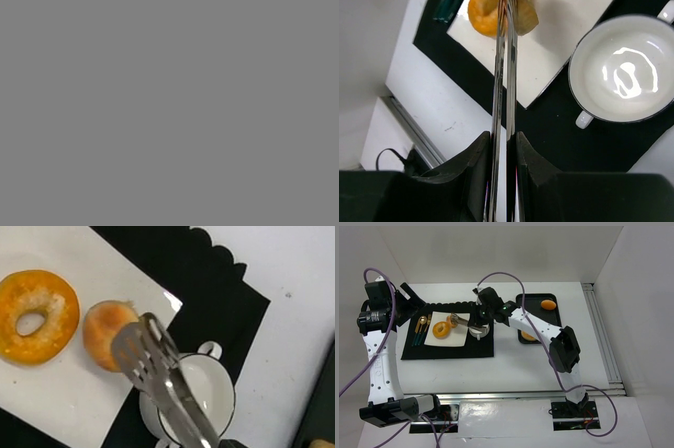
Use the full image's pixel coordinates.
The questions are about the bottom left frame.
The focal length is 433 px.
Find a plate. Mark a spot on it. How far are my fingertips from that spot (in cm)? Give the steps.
Where the fingertips would meet: at (103, 444), depth ≈ 14.9 cm
Plate: at (82, 398), depth ≈ 46.4 cm
Forward = object depth − fingertip depth = 46.4 − 14.9 = 31.5 cm
Right of the fingertips ≈ -3.5 cm
Down from the fingertips ≈ -1.5 cm
Straight-line distance = √(forward² + right² + down²) = √(31.5² + (-3.5)² + (-1.5)²) = 31.7 cm
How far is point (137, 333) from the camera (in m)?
0.373
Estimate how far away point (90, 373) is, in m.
0.468
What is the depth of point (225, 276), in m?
0.545
